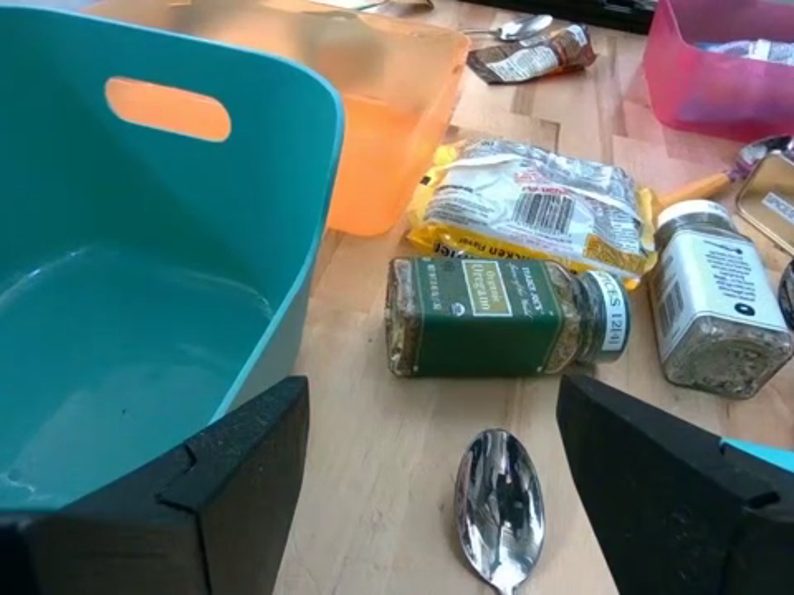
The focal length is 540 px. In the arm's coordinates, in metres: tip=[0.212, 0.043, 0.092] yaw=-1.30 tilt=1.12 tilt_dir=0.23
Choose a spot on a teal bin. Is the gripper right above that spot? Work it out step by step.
Teal bin: pixel (55, 314)
Spot straight below the gripper: (393, 578)
Gap right in the picture: about -0.165 m
Gap up in the picture: about 0.113 m
Picture right, in the arm's axes = (cos(yaw), sin(yaw)) = (cos(-1.30), sin(-1.30)) = (0.267, -0.964)
Picture up, in the arm's axes = (-sin(yaw), cos(yaw)) = (0.964, 0.267)
Move = gap right * picture right + gap up * picture up = -0.165 * (0.267, -0.964) + 0.113 * (0.964, 0.267) = (0.065, 0.189) m
New position = tip + move = (0.212, 0.043) + (0.065, 0.189) = (0.277, 0.232) m
Length of the move = sqrt(0.065^2 + 0.189^2) = 0.200 m
Lined up (within 0.02 m)? 0.200 >= 0.02, so no
